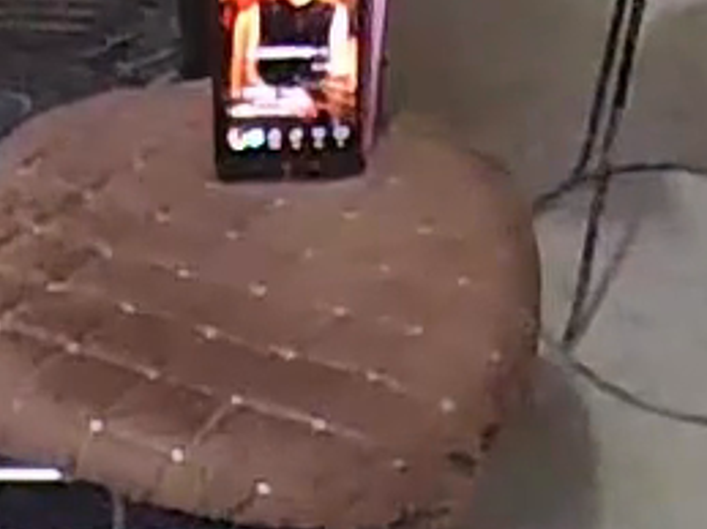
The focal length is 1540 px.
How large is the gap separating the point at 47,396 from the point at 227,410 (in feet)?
0.262

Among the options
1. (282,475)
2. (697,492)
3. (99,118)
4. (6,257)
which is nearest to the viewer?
(282,475)

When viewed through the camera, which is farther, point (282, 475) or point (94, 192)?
point (94, 192)

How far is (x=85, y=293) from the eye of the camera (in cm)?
71.9

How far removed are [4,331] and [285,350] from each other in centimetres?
12.9

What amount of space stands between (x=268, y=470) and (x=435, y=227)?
0.175 m

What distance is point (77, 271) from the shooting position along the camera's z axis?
74.1 centimetres

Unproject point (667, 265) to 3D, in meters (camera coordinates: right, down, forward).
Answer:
(0.306, 0.001, 1.514)

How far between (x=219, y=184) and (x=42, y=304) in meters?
0.133

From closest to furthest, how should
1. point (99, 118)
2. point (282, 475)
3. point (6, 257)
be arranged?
point (282, 475)
point (6, 257)
point (99, 118)

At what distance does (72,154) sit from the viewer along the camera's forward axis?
2.678ft

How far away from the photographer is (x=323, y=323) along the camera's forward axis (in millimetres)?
726

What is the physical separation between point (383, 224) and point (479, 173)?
73mm

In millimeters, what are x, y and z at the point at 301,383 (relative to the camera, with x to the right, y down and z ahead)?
(-24, 53, 698)

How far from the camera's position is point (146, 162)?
0.814 m

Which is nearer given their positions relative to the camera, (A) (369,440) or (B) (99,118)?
(A) (369,440)

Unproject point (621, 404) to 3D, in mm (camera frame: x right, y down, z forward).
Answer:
(227, 119, 1321)

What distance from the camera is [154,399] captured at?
26.88 inches

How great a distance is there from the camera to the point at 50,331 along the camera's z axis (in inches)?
27.42

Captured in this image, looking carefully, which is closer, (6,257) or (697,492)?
(6,257)

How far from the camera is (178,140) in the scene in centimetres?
83.5

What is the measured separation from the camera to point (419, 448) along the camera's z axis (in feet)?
2.247

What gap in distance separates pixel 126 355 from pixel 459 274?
173mm
